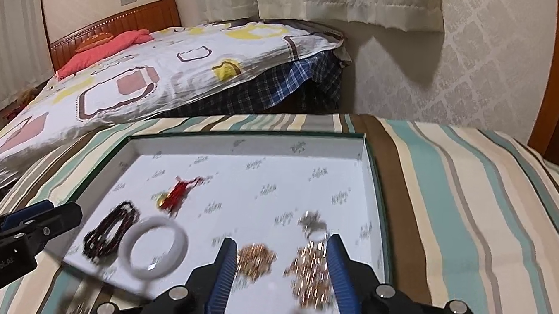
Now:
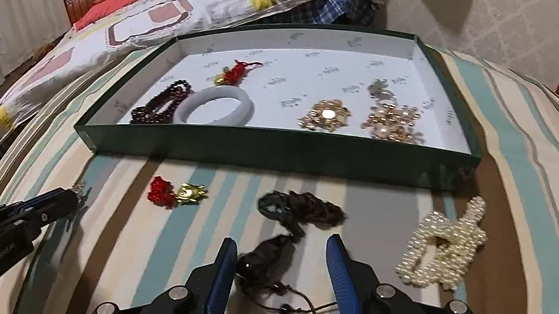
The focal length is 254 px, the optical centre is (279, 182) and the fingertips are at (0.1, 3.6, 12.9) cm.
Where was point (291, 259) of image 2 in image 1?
out of view
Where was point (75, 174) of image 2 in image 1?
[43, 290]
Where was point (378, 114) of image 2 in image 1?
[301, 261]
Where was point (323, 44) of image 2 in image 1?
[266, 150]
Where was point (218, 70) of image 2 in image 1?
[163, 184]
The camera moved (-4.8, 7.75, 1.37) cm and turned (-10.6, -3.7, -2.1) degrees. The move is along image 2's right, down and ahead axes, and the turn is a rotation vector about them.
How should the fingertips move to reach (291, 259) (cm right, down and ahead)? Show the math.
Match in image 1: out of view, so can't triangulate
Depth by eye ≈ 12.6 cm
Right of the camera ≈ 0.6 cm
Down from the camera ≈ 4.0 cm
Offset = (right, down, depth) - fingertips = (0.6, 4.0, 12.6) - (0.1, 3.6, 12.9) = (0.5, 0.4, -0.3) cm
Between the fingers? yes
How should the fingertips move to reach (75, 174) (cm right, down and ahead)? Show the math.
Match in image 1: (43, 290)
Lens distortion: too large to triangulate
Depth by eye ≈ 19.0 cm
Right of the camera ≈ -20.1 cm
Down from the camera ≈ -0.8 cm
Offset = (right, down, depth) - fingertips = (-20.1, -0.8, 19.0) - (0.1, 3.6, 12.9) = (-20.2, -4.4, 6.1) cm
Between the fingers? no
